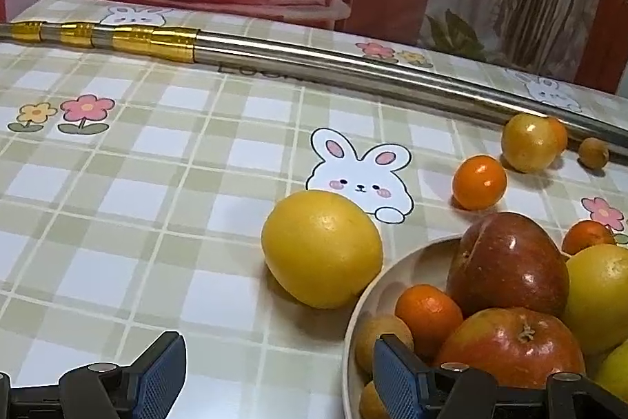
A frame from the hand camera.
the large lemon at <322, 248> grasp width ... 5.6cm.
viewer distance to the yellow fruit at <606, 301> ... 20.7cm.
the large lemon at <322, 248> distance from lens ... 22.4cm.
